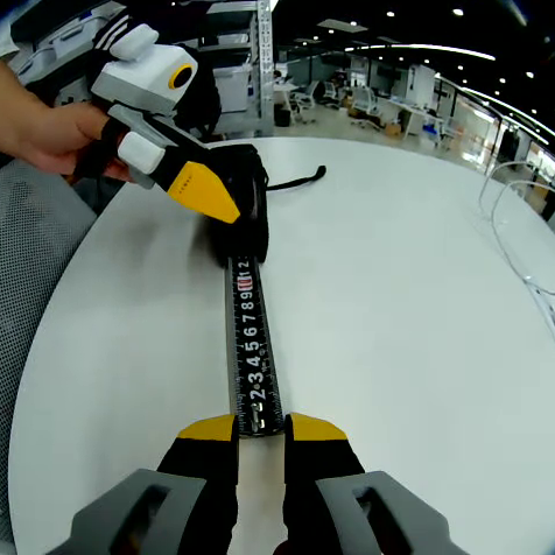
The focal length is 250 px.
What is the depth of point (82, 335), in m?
0.162
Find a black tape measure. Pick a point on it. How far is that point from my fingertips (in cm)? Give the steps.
Where the fingertips would meet: at (270, 404), depth: about 12.5 cm
Black tape measure: at (255, 400), depth: about 11.3 cm
Ahead = object depth - fingertip depth = 11.3 - 12.5 = -1.2 cm
Right of the fingertips: about -0.8 cm
Down from the fingertips: about -0.9 cm
Straight-line distance = sqrt(ahead^2 + right^2 + down^2) = sqrt((-1.2)^2 + (-0.8)^2 + (-0.9)^2) = 1.7 cm
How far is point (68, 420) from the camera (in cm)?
11.5
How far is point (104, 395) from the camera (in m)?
0.131
